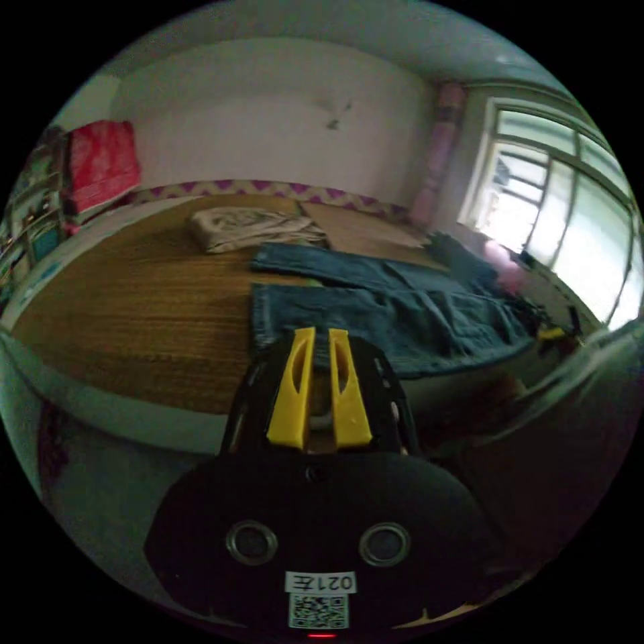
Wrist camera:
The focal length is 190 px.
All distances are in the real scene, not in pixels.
A straight line from point (221, 245) to point (267, 235) would be 15cm long.
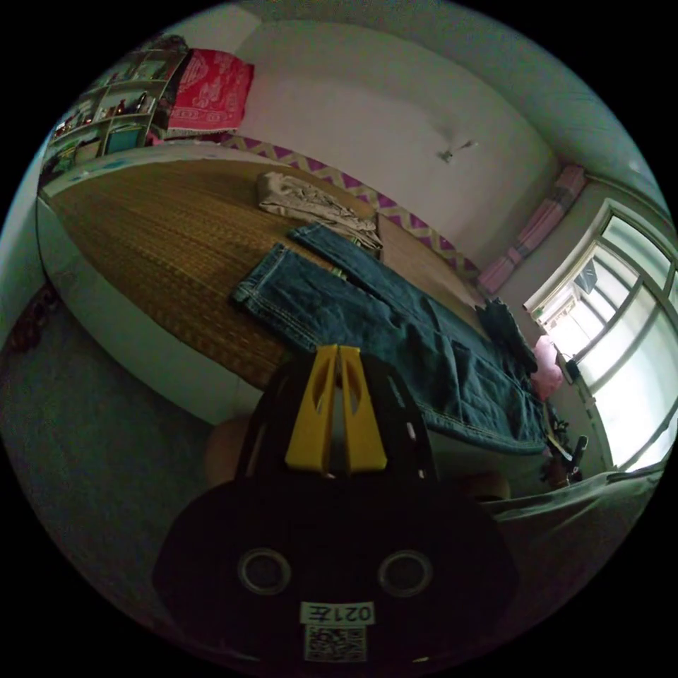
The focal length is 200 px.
A straight line from point (448, 243) to point (417, 232) would be 40cm long.
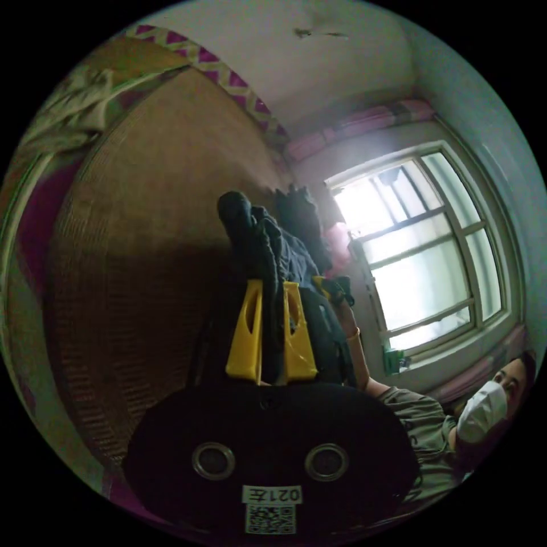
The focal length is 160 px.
A straight line from point (380, 245) to point (399, 231) would be 29cm long.
